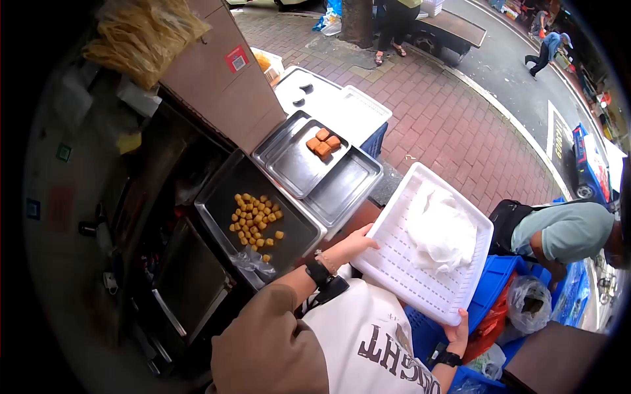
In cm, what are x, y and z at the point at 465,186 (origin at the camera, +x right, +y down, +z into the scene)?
(121.5, -15.0, 151.8)

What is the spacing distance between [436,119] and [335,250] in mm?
1897

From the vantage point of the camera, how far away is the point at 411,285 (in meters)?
0.464

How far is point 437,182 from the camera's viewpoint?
1.802 feet

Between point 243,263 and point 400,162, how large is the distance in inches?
55.68

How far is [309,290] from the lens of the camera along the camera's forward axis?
0.377 meters

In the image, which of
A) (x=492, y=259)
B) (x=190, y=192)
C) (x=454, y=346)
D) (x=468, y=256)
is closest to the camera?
(x=454, y=346)

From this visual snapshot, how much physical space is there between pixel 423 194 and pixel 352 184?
0.486m

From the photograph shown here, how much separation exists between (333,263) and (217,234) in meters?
0.753

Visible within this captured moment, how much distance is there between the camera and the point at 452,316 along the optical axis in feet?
1.306

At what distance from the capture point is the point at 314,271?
38.2cm

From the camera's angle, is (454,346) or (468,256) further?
(468,256)

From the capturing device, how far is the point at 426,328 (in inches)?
31.56

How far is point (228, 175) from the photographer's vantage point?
0.931m

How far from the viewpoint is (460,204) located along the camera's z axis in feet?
1.775

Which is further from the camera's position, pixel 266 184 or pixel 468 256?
pixel 266 184

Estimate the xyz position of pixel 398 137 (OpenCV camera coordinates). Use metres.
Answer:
(0.606, -0.582, 1.644)

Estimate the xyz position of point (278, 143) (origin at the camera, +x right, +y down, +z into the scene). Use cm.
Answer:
(-28.7, -33.6, 106.6)

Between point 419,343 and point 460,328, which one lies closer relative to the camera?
point 460,328

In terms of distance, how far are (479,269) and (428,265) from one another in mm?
170

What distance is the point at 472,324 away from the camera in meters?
0.533

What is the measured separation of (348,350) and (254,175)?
89.3cm

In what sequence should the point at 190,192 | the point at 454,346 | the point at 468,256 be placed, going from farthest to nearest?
the point at 190,192 > the point at 468,256 > the point at 454,346
